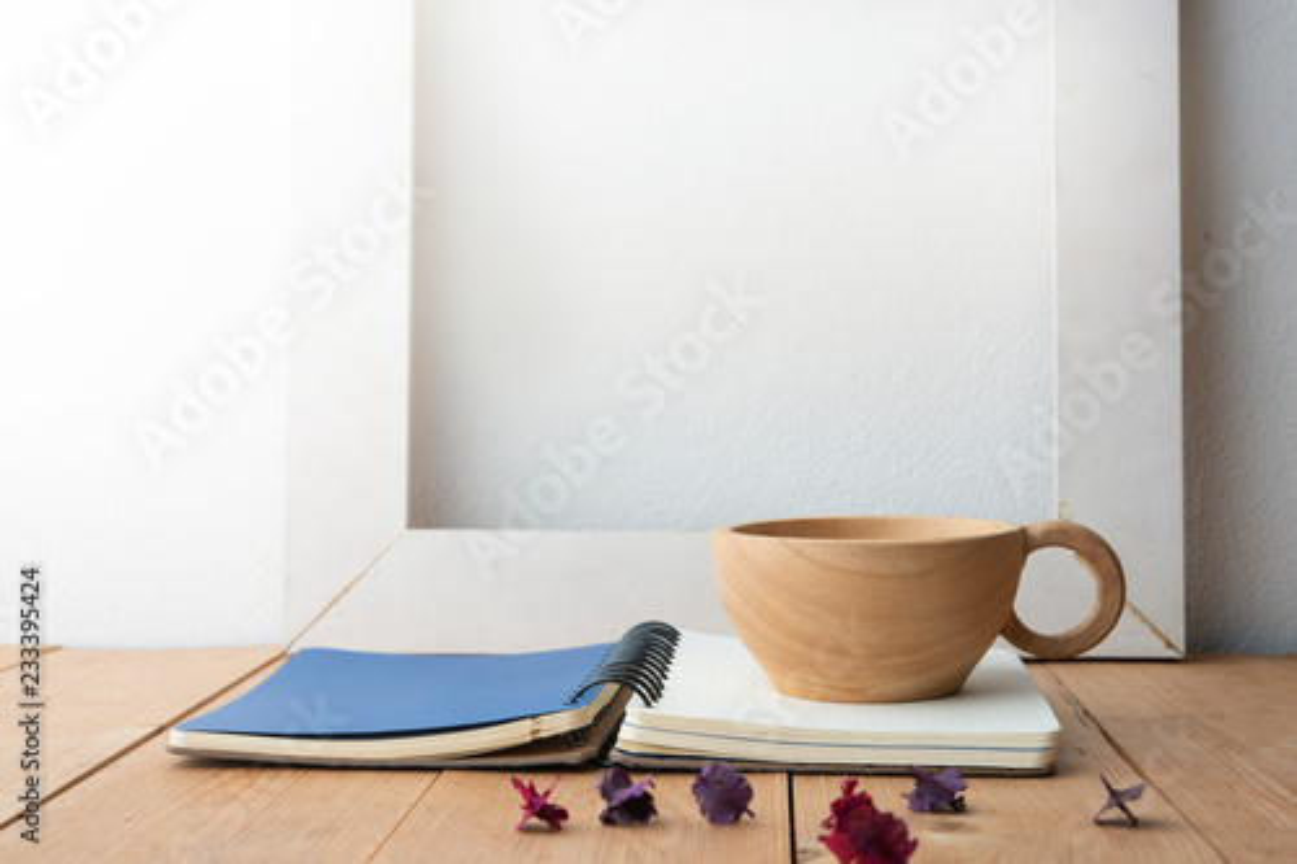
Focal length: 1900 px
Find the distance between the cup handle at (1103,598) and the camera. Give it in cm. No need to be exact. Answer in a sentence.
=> From the lens, the cup handle at (1103,598) is about 63 centimeters away.
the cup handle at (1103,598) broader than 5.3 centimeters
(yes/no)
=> No
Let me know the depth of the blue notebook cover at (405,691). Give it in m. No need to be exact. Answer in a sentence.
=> The blue notebook cover at (405,691) appears at a camera distance of 0.65 meters.
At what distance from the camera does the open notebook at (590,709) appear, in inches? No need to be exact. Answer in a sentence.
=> Along the camera's viewing axis, the open notebook at (590,709) is 23 inches out.
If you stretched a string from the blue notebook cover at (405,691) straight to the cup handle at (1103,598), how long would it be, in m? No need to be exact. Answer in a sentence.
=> The real-world distance between the blue notebook cover at (405,691) and the cup handle at (1103,598) is approximately 0.24 meters.
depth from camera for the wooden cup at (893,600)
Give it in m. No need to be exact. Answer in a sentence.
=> The distance between the lens and the wooden cup at (893,600) is 0.59 meters.
